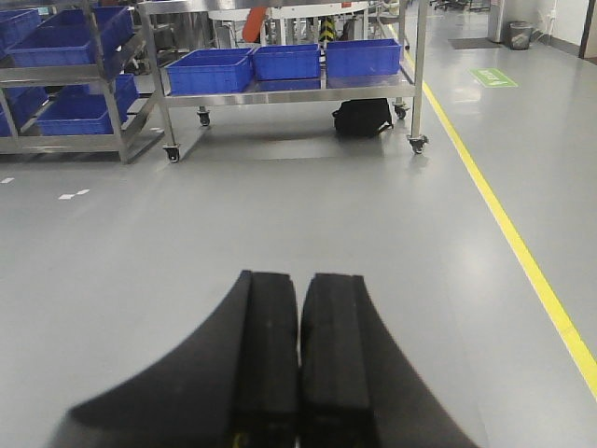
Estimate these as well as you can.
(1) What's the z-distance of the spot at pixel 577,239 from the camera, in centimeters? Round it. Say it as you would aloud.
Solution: one hundred seventy-six centimetres
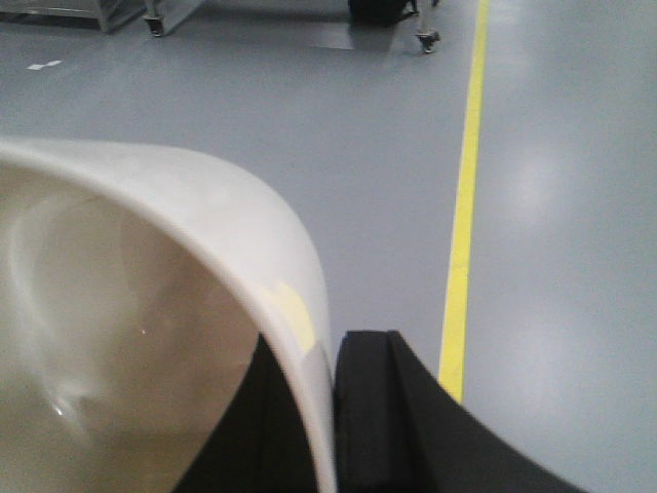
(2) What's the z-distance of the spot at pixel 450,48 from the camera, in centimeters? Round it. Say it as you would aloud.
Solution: two hundred forty-seven centimetres
